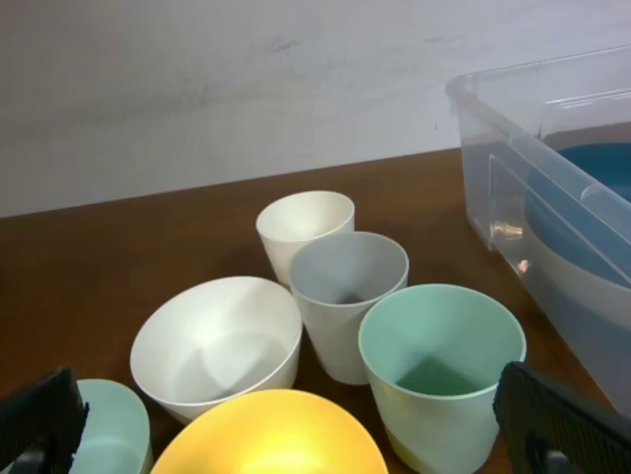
Which of the image's two halves, right or left, should you print if you want the mint cup seen at (440, 335) in the print?
Right.

Seen from the camera, to align the gripper with the mint cup seen at (440, 335), should I move the mint cup seen at (440, 335) right or left?
Left.

